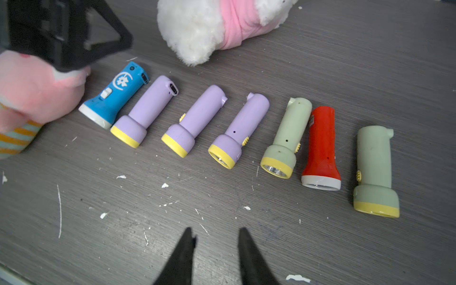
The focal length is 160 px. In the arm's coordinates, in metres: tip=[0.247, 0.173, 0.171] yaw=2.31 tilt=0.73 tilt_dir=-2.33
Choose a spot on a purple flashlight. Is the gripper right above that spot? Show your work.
Purple flashlight: pixel (181, 134)
Going straight down, the gripper lands at: (226, 207)
Error right in the picture ≈ -0.065 m
Error up in the picture ≈ 0.097 m
Picture right, in the arm's axes = (cos(yaw), sin(yaw)) = (cos(2.31), sin(2.31)) = (-0.674, 0.739)
Picture up, in the arm's axes = (-sin(yaw), cos(yaw)) = (-0.739, -0.674)
Move = error right × picture right + error up × picture up = -0.065 × (-0.674, 0.739) + 0.097 × (-0.739, -0.674) = (-0.028, -0.113) m
New position = tip + move = (0.247, 0.173) + (-0.028, -0.113) = (0.219, 0.060) m
Distance to move = √((-0.028)² + (-0.113)²) = 0.116 m
Lined up (within 0.02 m)? 0.116 ≥ 0.02, so no
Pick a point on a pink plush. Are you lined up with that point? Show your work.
Pink plush: pixel (40, 92)
Going straight down, the gripper lands at: (226, 207)
Error right in the picture ≈ -0.262 m
Error up in the picture ≈ 0.145 m
Picture right, in the arm's axes = (cos(yaw), sin(yaw)) = (cos(2.31), sin(2.31)) = (-0.674, 0.739)
Picture up, in the arm's axes = (-sin(yaw), cos(yaw)) = (-0.739, -0.674)
Move = error right × picture right + error up × picture up = -0.262 × (-0.674, 0.739) + 0.145 × (-0.739, -0.674) = (0.069, -0.291) m
New position = tip + move = (0.247, 0.173) + (0.069, -0.291) = (0.316, -0.118) m
Distance to move = √(0.069² + (-0.291)²) = 0.299 m
Lined up (within 0.02 m)? 0.299 ≥ 0.02, so no
